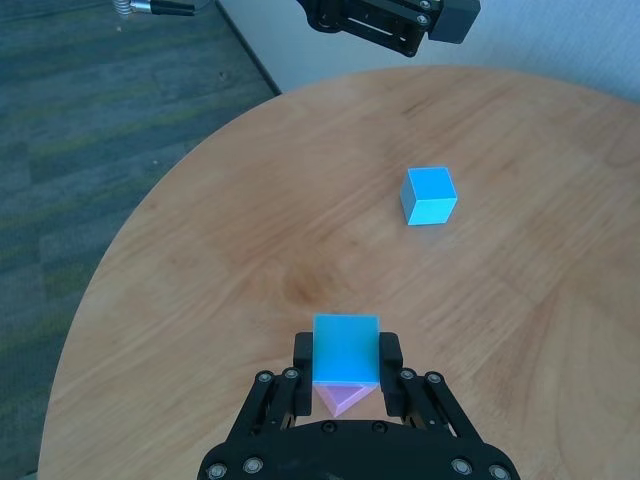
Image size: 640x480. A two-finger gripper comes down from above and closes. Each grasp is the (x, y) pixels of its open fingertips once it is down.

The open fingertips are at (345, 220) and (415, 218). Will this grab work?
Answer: No

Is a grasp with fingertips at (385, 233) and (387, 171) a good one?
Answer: No

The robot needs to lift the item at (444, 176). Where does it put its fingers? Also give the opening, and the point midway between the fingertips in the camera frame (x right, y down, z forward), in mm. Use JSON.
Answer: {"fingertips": [[389, 205], [457, 203]], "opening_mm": 53, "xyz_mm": [80, -29, 302]}

